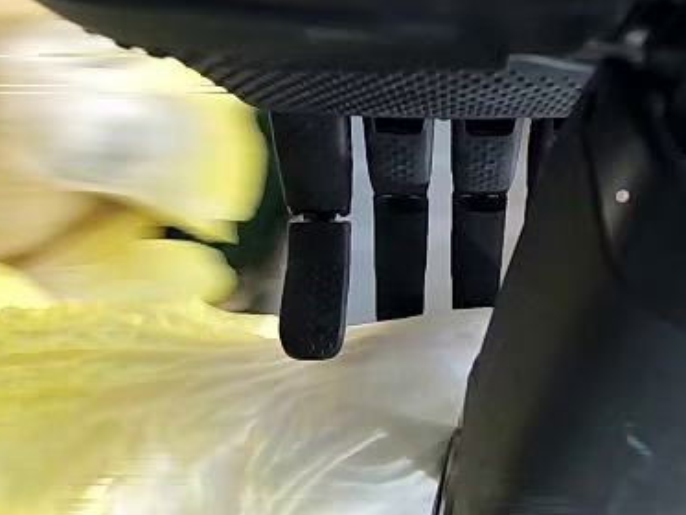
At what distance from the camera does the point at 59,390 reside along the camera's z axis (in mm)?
157

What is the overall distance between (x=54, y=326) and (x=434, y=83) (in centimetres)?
13.6

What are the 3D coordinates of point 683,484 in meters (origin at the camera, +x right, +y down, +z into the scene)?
(0.038, 0.025, 0.056)

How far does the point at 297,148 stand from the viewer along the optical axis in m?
0.138

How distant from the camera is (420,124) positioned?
0.470 ft

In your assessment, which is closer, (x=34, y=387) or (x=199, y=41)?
(x=199, y=41)

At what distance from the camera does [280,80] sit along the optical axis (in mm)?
81

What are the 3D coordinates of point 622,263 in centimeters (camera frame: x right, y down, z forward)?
(2.6, 0.1, 4.8)

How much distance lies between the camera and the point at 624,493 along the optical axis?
5.9cm

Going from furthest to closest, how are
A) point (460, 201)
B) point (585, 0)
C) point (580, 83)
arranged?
point (460, 201) → point (580, 83) → point (585, 0)

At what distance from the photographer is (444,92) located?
0.273ft

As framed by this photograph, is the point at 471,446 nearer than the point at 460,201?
Yes

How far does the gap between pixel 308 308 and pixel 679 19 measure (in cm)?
10.5

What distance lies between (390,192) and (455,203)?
0.019 m

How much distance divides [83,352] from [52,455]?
0.027 m

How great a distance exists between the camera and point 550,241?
0.057 m

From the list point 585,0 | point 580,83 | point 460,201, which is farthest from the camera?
point 460,201

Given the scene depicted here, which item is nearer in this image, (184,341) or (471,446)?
(471,446)

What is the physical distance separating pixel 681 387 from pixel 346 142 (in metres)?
0.104

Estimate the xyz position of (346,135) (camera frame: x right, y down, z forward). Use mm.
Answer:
(1, -30, 139)

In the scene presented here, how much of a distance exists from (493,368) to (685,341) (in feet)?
0.089

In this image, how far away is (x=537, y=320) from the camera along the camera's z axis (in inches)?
2.38

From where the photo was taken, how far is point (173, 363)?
0.522 feet
